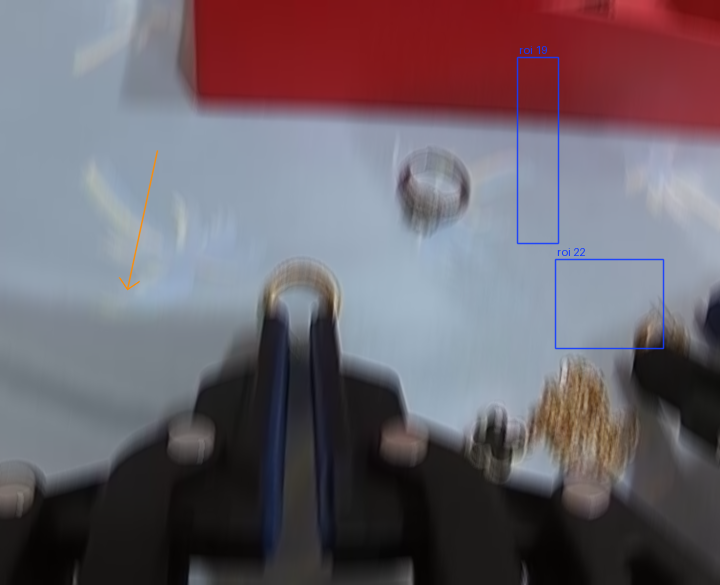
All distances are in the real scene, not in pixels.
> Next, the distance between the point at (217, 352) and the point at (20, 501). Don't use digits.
sixty-nine millimetres
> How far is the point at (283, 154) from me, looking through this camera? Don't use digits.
one hundred sixty-one millimetres
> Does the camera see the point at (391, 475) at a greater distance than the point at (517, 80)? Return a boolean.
false
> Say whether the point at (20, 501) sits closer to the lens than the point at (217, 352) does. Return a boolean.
true
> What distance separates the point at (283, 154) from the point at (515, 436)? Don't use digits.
ninety-eight millimetres
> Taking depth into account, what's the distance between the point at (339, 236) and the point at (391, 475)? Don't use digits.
eighty-four millimetres
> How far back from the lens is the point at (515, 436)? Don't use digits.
one hundred thirty-two millimetres
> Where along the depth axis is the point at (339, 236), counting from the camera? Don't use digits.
one hundred fifty-one millimetres
